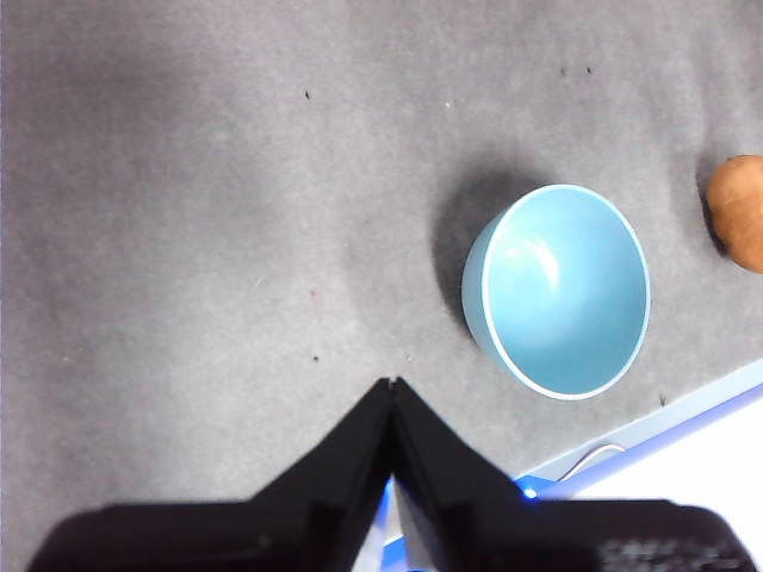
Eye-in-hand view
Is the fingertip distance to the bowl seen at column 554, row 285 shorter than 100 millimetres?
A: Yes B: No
B
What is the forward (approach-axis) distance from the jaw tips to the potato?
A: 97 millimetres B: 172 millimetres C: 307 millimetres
C
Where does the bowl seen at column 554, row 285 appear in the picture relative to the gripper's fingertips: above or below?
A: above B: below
A
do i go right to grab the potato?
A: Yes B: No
A
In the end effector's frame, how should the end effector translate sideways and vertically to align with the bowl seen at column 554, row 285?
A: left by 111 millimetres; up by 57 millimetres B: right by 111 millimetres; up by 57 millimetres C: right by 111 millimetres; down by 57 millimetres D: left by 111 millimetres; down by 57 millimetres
C
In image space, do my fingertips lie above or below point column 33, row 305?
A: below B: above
A
